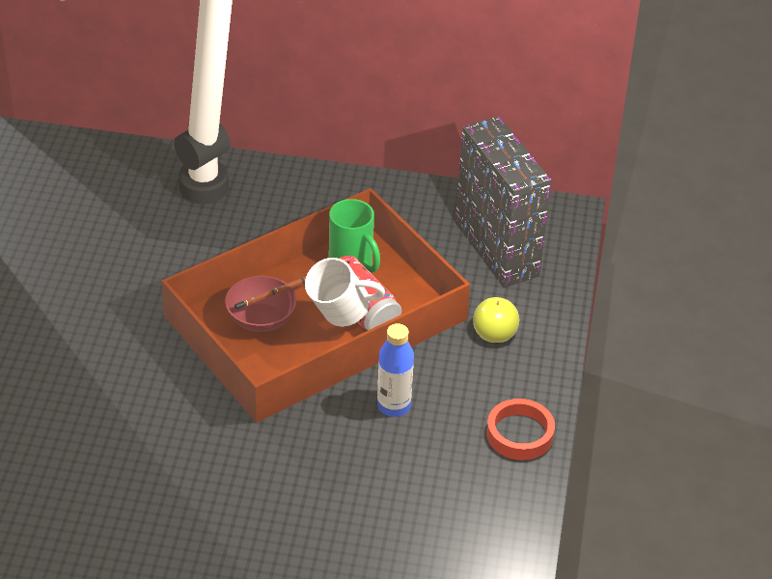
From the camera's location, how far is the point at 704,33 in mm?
4542

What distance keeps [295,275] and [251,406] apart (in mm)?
299

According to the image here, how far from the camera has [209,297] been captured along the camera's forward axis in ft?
9.745

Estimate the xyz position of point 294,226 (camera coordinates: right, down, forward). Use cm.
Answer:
(-14.0, -9.7, 299.2)

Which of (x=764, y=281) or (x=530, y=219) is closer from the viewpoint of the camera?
(x=530, y=219)

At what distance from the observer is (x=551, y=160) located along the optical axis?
337.4 cm

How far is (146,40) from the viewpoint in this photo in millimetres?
3339

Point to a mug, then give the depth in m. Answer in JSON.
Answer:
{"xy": [340, 291], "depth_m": 2.905}

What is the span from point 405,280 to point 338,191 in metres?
0.233

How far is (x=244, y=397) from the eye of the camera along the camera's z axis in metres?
2.794

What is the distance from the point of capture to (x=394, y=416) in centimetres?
281.2

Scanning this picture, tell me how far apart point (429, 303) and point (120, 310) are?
1.557 feet

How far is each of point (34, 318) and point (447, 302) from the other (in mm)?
623

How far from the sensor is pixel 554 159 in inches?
132.75

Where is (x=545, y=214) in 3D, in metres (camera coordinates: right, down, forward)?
(0.242, -0.113, 2.939)

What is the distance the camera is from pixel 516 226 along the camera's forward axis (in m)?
2.926

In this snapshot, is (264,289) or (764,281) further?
(764,281)

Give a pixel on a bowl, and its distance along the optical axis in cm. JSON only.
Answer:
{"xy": [262, 309], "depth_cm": 295.1}

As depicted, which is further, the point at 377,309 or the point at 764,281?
the point at 764,281
